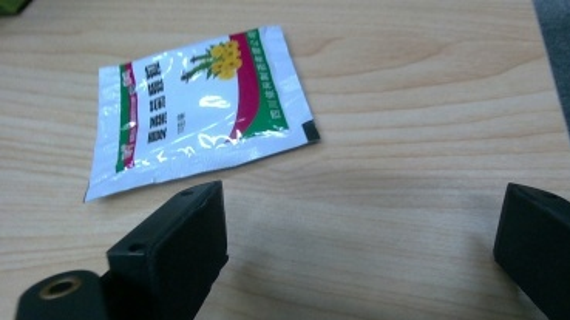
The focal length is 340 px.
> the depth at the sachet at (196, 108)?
13.2 cm
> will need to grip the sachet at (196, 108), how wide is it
8.5 cm
